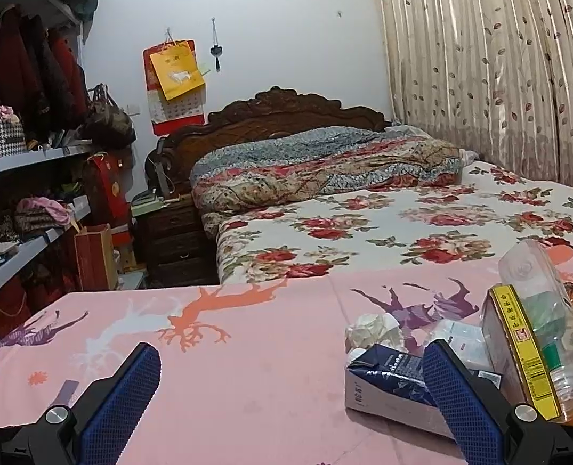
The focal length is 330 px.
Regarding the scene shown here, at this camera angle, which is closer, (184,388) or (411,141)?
(184,388)

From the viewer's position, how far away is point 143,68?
197.6 centimetres

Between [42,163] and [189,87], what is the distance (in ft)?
3.612

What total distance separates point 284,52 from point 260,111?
0.509 meters

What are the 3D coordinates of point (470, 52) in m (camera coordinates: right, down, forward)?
(1.031, -1.052, 1.441)

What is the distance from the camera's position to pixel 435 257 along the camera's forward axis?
708mm

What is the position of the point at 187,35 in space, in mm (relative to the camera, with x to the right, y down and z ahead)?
(-713, -1437, 1983)

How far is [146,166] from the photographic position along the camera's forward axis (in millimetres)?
2138

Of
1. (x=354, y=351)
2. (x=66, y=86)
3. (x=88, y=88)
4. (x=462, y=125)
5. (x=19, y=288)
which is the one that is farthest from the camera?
(x=88, y=88)

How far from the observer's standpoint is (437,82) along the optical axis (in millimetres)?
1811

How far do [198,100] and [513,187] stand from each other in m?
2.023

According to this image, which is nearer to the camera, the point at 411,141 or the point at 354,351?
the point at 354,351

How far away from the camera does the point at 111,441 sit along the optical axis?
0.066 m

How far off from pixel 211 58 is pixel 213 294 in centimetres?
210.6

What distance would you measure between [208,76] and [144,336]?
7.052 ft

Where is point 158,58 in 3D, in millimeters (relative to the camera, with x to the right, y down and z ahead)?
(-901, -1240, 1945)

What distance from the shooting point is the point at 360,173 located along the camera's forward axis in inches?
60.57

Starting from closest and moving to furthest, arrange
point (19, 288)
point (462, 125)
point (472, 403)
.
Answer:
point (472, 403) < point (19, 288) < point (462, 125)

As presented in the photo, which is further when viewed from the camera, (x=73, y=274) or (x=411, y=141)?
(x=411, y=141)

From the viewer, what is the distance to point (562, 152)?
3.522 ft

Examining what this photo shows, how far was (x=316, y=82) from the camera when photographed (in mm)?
2298

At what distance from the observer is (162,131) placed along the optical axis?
2.128 m

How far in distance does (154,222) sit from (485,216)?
5.533ft
